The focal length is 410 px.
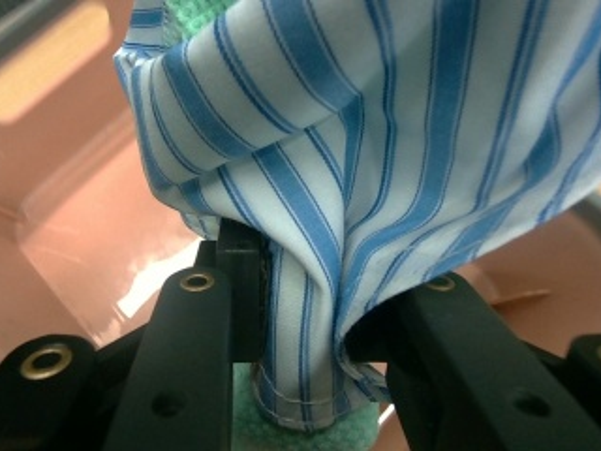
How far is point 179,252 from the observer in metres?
0.238

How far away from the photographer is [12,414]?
4.8 centimetres

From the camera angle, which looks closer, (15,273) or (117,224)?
(15,273)

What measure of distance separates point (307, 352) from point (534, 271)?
5.83 inches

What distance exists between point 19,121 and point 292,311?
217 millimetres

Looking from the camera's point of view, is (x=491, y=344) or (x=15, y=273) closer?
(x=491, y=344)

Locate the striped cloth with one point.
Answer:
(391, 141)

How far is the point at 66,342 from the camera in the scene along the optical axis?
0.198ft

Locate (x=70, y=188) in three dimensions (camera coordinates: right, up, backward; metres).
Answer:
(-0.148, 0.024, -0.250)

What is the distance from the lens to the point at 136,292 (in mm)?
232

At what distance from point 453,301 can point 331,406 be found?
0.034 meters

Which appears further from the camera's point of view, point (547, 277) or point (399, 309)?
point (547, 277)

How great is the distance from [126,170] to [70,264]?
68mm

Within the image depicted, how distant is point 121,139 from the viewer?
259mm

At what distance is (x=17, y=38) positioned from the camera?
0.191m

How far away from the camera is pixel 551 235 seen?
0.170 meters

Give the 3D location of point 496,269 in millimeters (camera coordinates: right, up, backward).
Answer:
(98, -22, -213)

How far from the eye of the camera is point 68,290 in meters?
0.231
